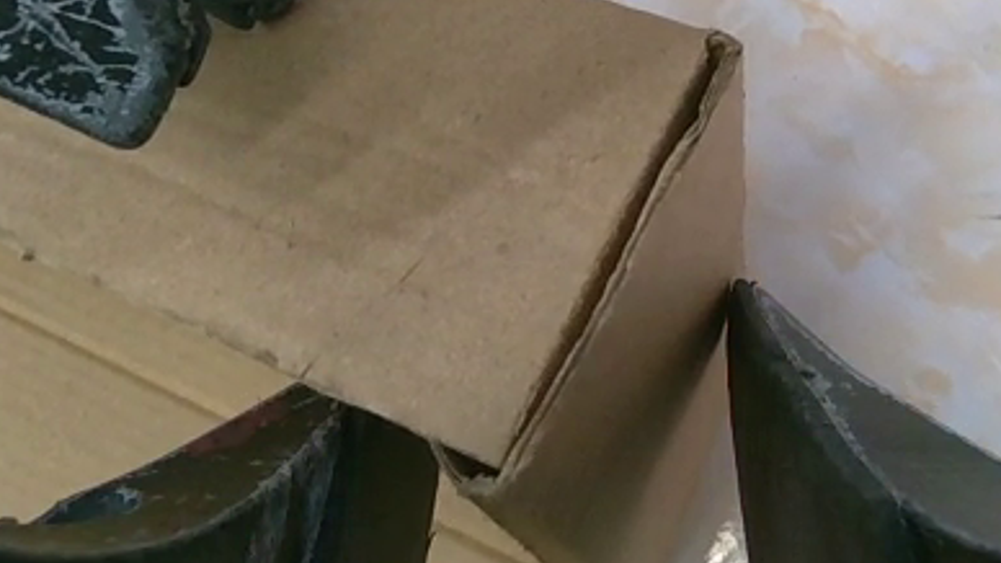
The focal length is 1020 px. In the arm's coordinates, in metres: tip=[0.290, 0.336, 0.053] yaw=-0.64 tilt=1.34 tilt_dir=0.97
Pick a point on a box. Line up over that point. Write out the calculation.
Box: pixel (442, 200)
Where the gripper would land: (591, 313)
Error right in the image ≈ -0.007 m
Error up in the image ≈ -0.006 m (as if seen from straight overhead; perspective puts the point's pixel above the landing spot)
Image right, in the arm's axes = (cos(yaw), sin(yaw)) = (cos(-0.64), sin(-0.64)) = (0.802, -0.597)
Image up, in the arm's axes = (-sin(yaw), cos(yaw)) = (0.597, 0.802)
Move = error right × image right + error up × image up = -0.007 × (0.802, -0.597) + (-0.006) × (0.597, 0.802) = (-0.009, -0.001) m
Goal = tip + move = (0.290, 0.336) + (-0.009, -0.001) = (0.281, 0.335) m
Distance to move = √((-0.009)² + (-0.001)²) = 0.009 m
Lined up to begin with (within 0.02 m)? 0.009 < 0.02, so yes
